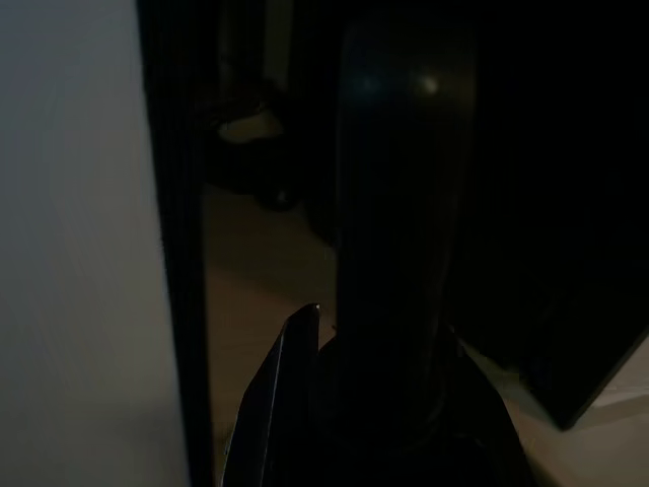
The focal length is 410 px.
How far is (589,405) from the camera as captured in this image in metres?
0.819

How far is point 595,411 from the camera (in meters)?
0.846

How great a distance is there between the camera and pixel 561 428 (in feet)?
2.770

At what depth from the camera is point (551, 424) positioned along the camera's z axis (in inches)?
33.38

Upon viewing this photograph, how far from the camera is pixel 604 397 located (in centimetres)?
83.4

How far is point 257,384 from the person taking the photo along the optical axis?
0.074m

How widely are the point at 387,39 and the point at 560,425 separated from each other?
1012 mm

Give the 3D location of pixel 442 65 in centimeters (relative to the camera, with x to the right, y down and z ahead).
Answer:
(1.4, -2.1, 4.9)

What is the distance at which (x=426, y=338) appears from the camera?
6.0 centimetres

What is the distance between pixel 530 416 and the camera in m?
0.852

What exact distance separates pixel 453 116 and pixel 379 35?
0.014 metres

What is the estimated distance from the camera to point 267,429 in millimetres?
66

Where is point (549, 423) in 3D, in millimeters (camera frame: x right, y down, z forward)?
(464, 383, 848)

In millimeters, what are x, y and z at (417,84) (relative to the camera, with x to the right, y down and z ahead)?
(11, -18, 49)
